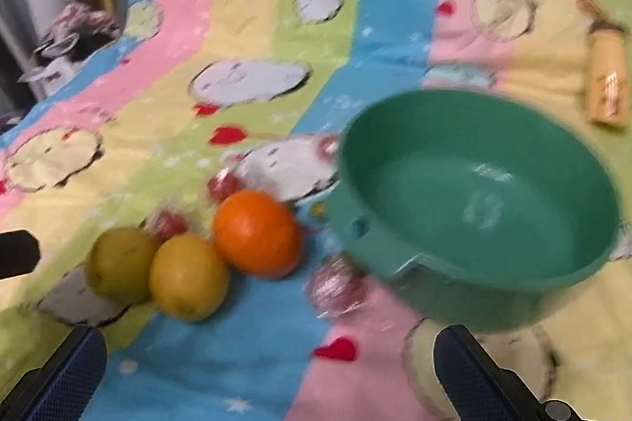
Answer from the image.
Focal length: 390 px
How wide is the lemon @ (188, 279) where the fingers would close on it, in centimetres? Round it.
5
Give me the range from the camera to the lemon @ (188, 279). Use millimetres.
240
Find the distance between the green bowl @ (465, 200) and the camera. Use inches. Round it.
12
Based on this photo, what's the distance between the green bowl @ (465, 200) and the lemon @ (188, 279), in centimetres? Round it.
24
